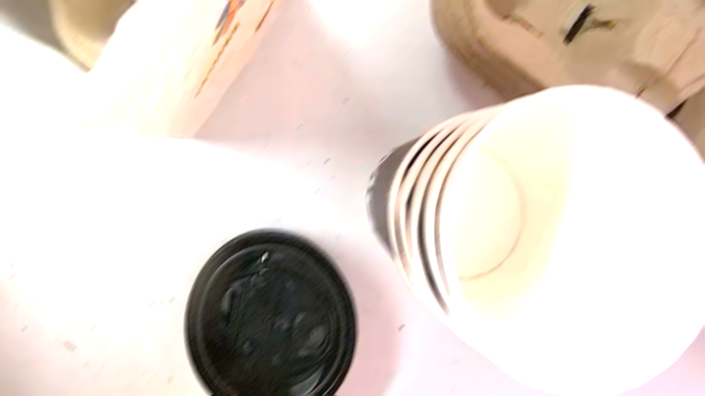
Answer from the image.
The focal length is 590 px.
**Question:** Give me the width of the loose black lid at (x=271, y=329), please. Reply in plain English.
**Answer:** The loose black lid at (x=271, y=329) is approximately 9.4 cm in width.

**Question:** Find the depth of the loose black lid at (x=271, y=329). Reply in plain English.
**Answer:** Along the camera's viewing axis, the loose black lid at (x=271, y=329) is 32.4 cm out.

